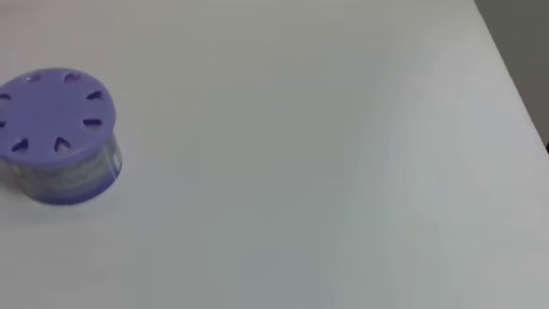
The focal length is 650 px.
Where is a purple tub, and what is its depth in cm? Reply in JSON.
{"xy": [56, 134], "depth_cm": 36.6}
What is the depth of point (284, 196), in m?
0.422
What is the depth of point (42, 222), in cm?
39.3
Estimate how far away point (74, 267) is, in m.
0.377
